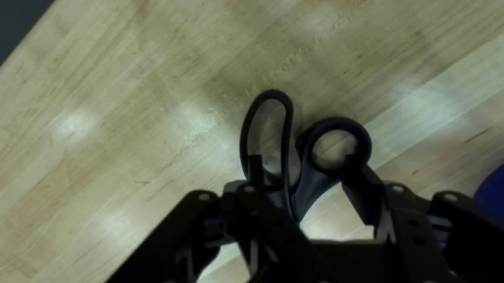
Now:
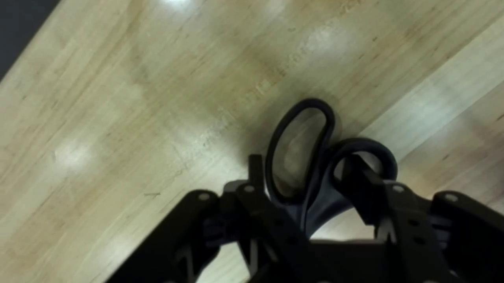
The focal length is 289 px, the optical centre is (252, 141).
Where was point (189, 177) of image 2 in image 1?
[178, 169]
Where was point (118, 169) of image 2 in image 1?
[111, 156]
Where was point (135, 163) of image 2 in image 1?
[127, 153]
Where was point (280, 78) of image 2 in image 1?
[269, 85]
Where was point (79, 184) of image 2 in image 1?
[74, 168]
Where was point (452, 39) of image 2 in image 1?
[432, 63]
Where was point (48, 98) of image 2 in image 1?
[47, 84]
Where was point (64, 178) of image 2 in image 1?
[60, 160]
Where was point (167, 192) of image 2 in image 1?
[156, 182]
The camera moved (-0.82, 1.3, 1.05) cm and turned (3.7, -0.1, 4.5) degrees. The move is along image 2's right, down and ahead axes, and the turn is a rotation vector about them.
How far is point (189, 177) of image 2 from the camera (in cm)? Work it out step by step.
Same point in image 1: (178, 169)
Lens distortion: small
Corrected for the turn = (178, 169) rotated by (-3.7, 0.1, -4.5) degrees = (181, 194)
Shift in y = 194 - 177 = 17 px
Pixels from centre = 194 - 141 = 53 px
Depth = (focal length * move down - pixels from centre * move ahead) / shift = (289 * 1.3 - 53 * 1.05) / 17 = (375.7 - 55.65) / 17 = 320.05 / 17 = 18.8 cm
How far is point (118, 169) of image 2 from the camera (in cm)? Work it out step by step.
Same point in image 1: (111, 156)
Lens distortion: small
Corrected for the turn = (111, 156) rotated by (-3.7, 0.1, -4.5) degrees = (113, 186)
Shift in y = 186 - 169 = 17 px
Pixels from centre = 186 - 141 = 45 px
Depth = (focal length * move down - pixels from centre * move ahead) / shift = (289 * 1.3 - 45 * 1.05) / 17 = (375.7 - 47.25) / 17 = 328.45 / 17 = 19.3 cm
